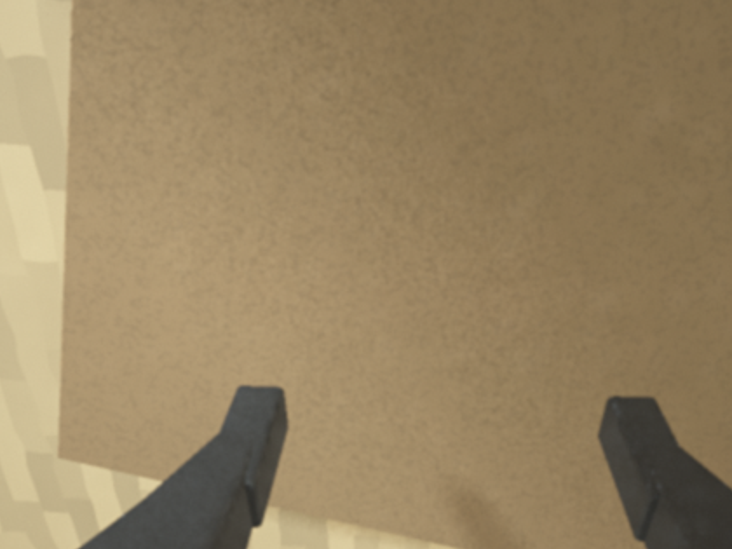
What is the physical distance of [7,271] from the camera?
0.231 meters

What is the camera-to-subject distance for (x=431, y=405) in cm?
19.4

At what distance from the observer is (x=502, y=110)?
0.142 m

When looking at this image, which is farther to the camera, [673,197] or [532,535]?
[532,535]

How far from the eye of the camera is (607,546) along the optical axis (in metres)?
0.226

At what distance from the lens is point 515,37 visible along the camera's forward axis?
0.133 metres

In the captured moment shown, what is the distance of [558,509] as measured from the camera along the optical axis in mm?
217

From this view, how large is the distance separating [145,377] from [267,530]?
149mm

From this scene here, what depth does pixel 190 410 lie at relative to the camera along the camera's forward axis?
203 mm

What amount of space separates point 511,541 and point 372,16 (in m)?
0.203

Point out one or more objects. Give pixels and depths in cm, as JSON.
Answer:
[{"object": "box", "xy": [448, 216], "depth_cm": 15.8}]

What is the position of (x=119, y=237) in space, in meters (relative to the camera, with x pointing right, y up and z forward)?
(-0.072, 0.011, 0.169)

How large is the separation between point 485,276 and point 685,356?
0.072 m

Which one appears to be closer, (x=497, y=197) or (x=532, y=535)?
(x=497, y=197)

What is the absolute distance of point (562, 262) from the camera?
16.3 cm

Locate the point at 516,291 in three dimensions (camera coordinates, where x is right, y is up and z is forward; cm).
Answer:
(4.6, -0.5, 16.9)
